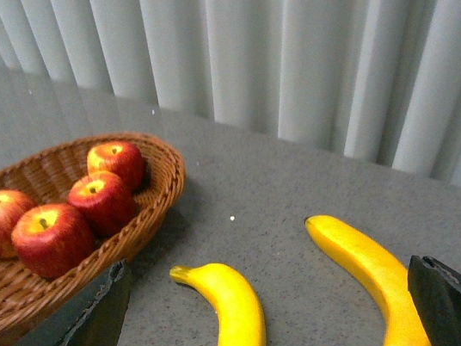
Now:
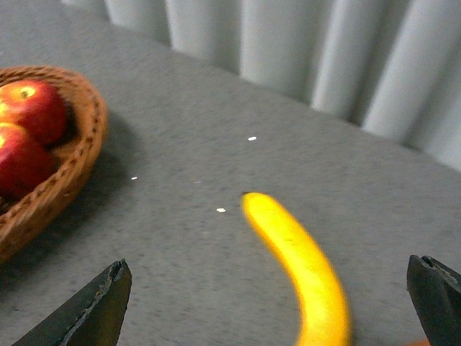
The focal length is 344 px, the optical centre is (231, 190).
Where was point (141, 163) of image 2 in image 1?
[208, 205]
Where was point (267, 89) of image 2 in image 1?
[303, 144]
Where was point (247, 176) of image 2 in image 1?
[302, 208]
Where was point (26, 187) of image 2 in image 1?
[119, 222]
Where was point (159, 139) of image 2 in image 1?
[219, 186]
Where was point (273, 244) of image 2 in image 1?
[343, 251]
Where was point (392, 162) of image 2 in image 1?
[425, 190]
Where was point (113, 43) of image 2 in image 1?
[163, 120]
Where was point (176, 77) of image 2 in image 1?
[223, 141]
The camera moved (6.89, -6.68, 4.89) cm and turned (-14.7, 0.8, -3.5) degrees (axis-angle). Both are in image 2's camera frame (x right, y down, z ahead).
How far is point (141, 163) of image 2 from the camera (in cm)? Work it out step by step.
Match in image 1: (208, 205)
Lens distortion: small
Corrected for the turn = (208, 205) rotated by (14.7, -0.8, 3.5) degrees = (204, 114)
Disparity in x = 204 − 141 = 63 px
Pixels from centre = 204 − 231 = -27 px
Depth = (focal length × move right − pixels from centre × move ahead) / disparity = (344 × 6.89 − (-27) × 4.89) / 63 = (2370.16 − (-132.03)) / 63 = 2502.19 / 63 = 39.7 cm
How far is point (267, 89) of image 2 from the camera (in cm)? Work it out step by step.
Match in image 1: (303, 144)
Lens distortion: small
Corrected for the turn = (303, 144) rotated by (14.7, -0.8, 3.5) degrees = (308, 54)
Disparity in x = 308 − 267 = 41 px
Pixels from centre = 308 − 231 = 77 px
Depth = (focal length × move right − pixels from centre × move ahead) / disparity = (344 × 6.89 − 77 × 4.89) / 41 = (2370.16 − 376.53) / 41 = 1993.63 / 41 = 48.6 cm
